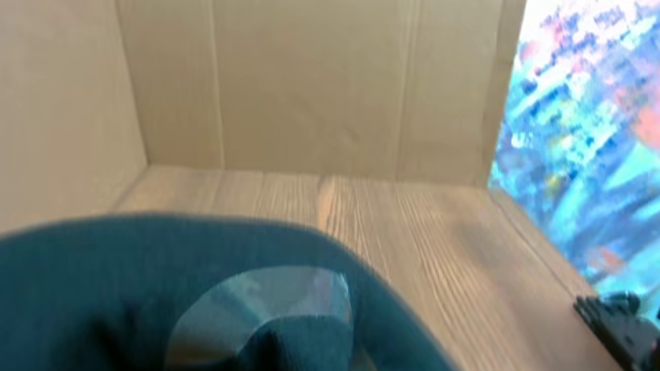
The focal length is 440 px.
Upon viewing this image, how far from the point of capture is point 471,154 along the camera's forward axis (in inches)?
38.58

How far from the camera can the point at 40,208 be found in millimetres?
564

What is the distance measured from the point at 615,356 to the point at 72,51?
0.864 m

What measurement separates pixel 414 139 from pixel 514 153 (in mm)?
230

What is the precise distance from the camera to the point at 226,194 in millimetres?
865

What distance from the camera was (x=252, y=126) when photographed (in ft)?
3.080

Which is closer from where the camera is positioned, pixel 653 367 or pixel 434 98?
pixel 653 367

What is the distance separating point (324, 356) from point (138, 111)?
0.947m

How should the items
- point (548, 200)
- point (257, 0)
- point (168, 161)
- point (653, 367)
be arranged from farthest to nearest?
point (548, 200), point (168, 161), point (257, 0), point (653, 367)

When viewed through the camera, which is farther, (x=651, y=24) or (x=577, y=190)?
(x=577, y=190)

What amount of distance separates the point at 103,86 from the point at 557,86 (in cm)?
88.2

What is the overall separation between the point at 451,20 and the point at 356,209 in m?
0.405

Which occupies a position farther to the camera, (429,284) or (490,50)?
(490,50)

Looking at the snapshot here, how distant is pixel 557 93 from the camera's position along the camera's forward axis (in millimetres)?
926

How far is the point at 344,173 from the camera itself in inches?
39.06

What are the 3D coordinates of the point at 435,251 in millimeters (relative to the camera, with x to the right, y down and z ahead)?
(180, 112, 749)

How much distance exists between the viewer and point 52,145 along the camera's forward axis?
59.3cm

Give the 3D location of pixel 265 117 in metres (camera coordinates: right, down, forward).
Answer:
(-0.138, -0.146, 0.930)

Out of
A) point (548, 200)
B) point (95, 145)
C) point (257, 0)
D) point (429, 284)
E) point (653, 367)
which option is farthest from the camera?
point (548, 200)

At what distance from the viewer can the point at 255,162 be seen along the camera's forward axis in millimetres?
976

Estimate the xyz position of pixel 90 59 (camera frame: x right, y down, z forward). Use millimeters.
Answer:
(-394, -207, 698)

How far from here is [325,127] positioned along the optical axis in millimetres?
943

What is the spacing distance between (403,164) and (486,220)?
0.218 metres
